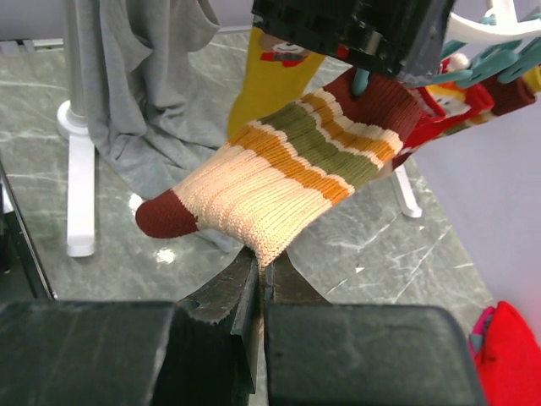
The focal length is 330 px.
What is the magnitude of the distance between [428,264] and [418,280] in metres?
0.048

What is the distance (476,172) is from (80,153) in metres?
0.691

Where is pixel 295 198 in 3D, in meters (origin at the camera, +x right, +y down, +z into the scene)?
(0.008, -0.001, 0.138)

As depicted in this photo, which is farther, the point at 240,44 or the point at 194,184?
the point at 240,44

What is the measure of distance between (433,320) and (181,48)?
51.8 centimetres

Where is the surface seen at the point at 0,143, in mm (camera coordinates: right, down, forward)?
(-349, -73, 415)

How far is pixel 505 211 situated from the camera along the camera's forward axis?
634 mm

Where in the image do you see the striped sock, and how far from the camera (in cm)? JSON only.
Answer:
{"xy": [287, 181], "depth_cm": 14.6}

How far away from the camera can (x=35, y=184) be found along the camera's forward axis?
416 mm

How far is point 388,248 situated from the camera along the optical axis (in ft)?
2.062

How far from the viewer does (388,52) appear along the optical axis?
141 millimetres

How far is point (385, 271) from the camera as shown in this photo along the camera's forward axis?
0.608m

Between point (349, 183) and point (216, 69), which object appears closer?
point (349, 183)

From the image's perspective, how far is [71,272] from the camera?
15.78 inches

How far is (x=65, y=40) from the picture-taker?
32.0cm

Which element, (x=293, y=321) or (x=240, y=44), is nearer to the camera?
(x=293, y=321)

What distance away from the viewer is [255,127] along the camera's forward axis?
172 mm

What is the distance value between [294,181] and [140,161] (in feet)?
1.247
